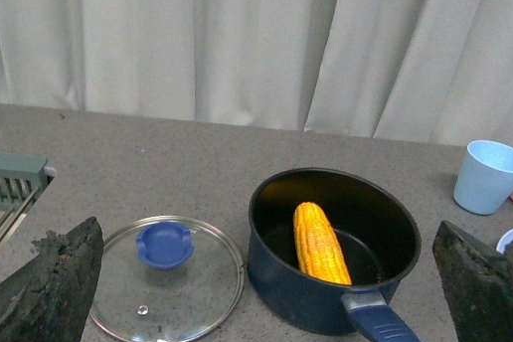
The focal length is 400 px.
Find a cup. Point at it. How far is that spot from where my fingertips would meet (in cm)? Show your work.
Where the fingertips would meet: at (268, 232), depth ≈ 10.2 cm
Cup: at (494, 168), depth ≈ 50.7 cm
Ahead = object depth - fingertip depth = 50.7 - 10.2 = 40.5 cm
Right of the fingertips ≈ 33.3 cm
Down from the fingertips ≈ -0.8 cm
Distance = √(ahead² + right² + down²) = √(40.5² + 33.3² + (-0.8)²) = 52.4 cm
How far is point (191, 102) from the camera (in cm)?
70.4
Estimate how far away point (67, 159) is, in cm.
60.5
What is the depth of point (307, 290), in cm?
34.5
